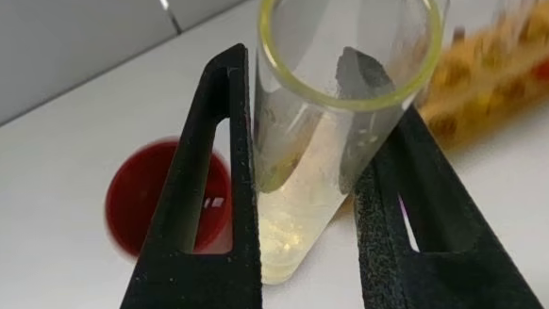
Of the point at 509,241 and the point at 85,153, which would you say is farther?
the point at 85,153

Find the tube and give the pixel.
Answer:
(309, 167)

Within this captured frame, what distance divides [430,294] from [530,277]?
0.364m

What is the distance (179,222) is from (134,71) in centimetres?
47.0

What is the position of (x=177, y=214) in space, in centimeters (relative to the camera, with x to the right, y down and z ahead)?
(-1.4, 0.9, 9.1)

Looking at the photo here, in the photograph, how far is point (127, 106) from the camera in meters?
0.523

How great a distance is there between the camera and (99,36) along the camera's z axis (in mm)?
496

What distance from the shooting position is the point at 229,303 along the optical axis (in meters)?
0.078

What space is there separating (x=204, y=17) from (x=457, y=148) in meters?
0.242

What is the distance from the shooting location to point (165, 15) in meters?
0.510

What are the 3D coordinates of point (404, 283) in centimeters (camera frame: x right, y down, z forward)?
(1.6, 1.6, 8.1)

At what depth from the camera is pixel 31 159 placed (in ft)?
1.703

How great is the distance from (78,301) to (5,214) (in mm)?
107

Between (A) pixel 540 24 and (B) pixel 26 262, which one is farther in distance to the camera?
(B) pixel 26 262

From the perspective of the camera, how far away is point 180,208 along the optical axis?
0.301ft

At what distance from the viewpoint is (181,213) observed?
0.091 m

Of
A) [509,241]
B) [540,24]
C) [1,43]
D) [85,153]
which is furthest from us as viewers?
[85,153]

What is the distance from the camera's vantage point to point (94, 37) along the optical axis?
1.627 ft
